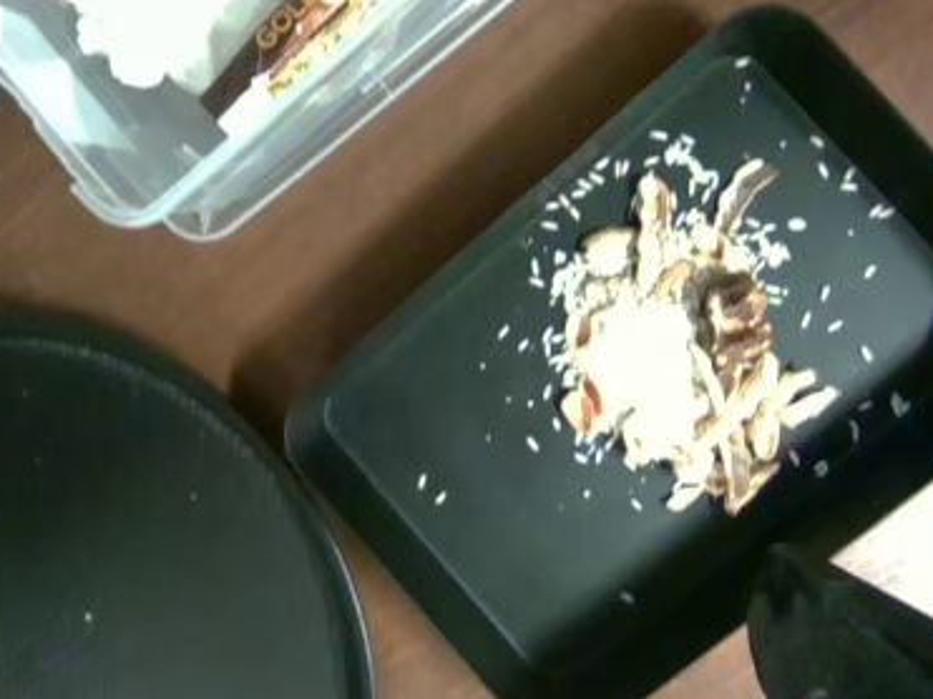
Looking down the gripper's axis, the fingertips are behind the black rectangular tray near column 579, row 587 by 21 cm.
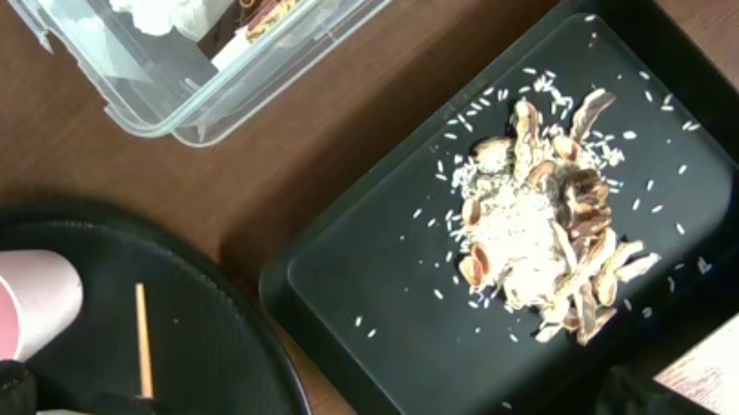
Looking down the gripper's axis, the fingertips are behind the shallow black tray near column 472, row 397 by 21 cm.
